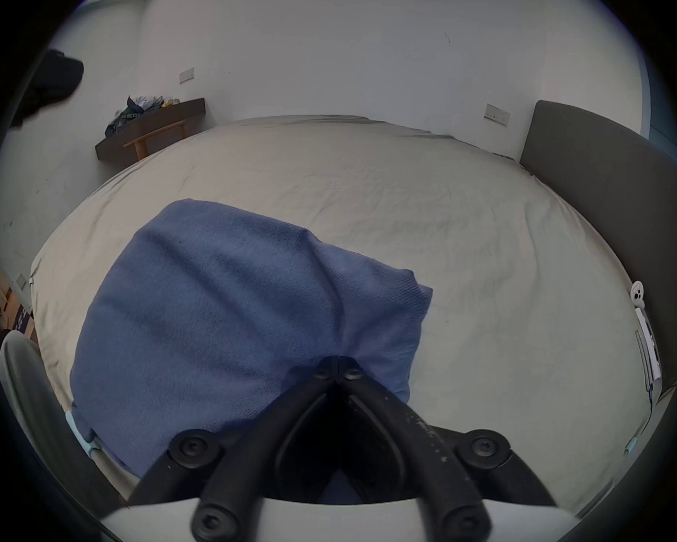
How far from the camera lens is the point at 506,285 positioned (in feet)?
0.57

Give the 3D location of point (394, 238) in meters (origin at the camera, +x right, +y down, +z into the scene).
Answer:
(0.058, -0.034, 0.213)

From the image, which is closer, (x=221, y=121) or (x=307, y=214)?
(x=307, y=214)

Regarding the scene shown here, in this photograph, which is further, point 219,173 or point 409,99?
point 409,99

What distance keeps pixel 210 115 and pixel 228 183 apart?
5.024 feet

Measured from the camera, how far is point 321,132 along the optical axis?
626mm

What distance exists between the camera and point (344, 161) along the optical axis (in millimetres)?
379

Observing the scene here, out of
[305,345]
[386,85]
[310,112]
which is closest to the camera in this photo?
[305,345]

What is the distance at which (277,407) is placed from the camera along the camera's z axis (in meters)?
0.06

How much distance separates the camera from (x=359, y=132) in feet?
2.16

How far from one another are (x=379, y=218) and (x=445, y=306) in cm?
12.8

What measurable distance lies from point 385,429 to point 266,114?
1.59 metres

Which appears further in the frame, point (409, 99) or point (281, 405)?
point (409, 99)

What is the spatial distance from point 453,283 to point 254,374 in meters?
0.18

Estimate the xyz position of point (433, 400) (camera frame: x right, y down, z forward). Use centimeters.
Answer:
(5.9, 8.2, 10.7)

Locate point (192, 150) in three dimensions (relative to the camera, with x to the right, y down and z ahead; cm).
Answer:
(-49.5, -40.2, 51.9)

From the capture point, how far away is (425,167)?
40.1cm

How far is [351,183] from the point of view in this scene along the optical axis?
0.990ft

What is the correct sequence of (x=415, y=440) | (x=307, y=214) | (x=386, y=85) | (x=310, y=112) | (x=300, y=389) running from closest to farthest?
(x=415, y=440)
(x=300, y=389)
(x=307, y=214)
(x=386, y=85)
(x=310, y=112)

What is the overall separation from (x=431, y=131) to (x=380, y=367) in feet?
4.54

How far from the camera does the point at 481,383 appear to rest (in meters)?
0.11

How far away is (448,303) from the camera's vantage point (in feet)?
0.52

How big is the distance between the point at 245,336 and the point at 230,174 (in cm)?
33.1
